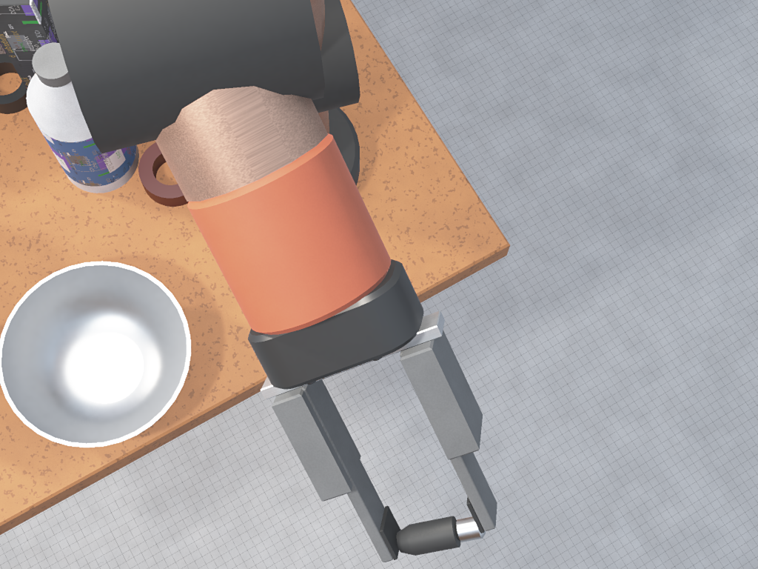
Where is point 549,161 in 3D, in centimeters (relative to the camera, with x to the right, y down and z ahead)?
(29.6, -21.4, 206.0)

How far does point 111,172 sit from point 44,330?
0.143m

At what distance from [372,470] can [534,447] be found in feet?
0.856

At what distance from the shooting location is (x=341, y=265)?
0.519 metres

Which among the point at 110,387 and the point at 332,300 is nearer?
the point at 332,300

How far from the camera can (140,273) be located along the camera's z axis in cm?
94.6

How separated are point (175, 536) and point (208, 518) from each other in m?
0.057

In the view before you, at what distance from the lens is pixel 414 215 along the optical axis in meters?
1.022

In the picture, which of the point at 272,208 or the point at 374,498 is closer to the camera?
the point at 272,208

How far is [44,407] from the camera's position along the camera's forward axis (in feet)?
3.096

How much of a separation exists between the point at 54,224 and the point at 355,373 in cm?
97.2

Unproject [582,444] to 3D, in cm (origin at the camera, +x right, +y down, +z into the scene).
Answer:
(32.7, 25.6, 190.5)

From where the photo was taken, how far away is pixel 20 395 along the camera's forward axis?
3.054 feet

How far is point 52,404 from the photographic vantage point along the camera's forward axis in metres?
0.951

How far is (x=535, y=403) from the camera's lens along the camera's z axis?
6.314 feet

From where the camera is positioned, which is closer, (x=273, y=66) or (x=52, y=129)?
(x=273, y=66)

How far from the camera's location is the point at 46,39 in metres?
0.924
